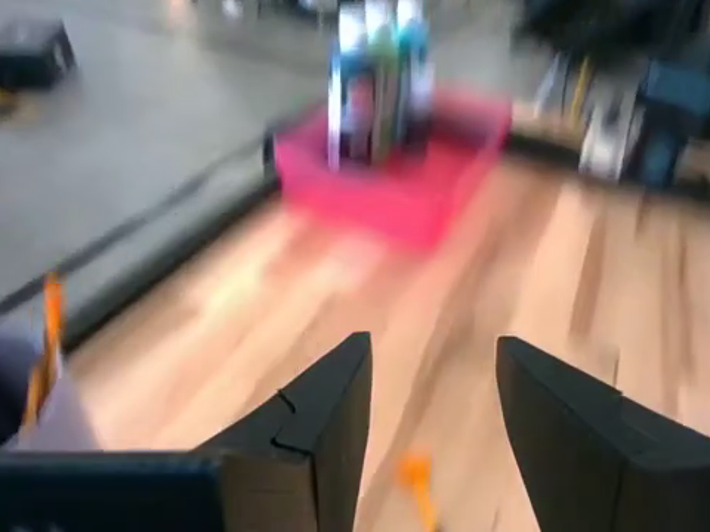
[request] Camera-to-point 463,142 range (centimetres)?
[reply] 62.5 cm
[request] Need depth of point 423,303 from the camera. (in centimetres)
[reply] 40.6 cm
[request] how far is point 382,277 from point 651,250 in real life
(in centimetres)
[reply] 28.9 cm
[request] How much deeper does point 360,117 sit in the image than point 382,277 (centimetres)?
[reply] 7.1 cm
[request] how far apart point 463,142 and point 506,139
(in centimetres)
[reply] 5.9 cm
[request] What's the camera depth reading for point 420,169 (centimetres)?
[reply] 57.7 cm
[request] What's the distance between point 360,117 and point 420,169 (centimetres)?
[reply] 11.2 cm
